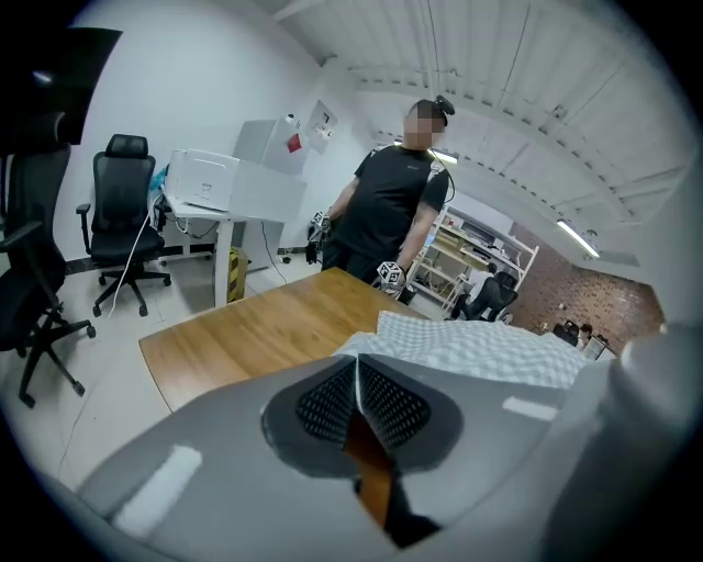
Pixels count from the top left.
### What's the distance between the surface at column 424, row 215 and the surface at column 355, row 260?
35.1 centimetres

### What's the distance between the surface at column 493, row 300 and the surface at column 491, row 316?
21.6 centimetres

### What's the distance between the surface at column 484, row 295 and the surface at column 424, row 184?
176.6 centimetres

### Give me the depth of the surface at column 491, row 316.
166.4 centimetres

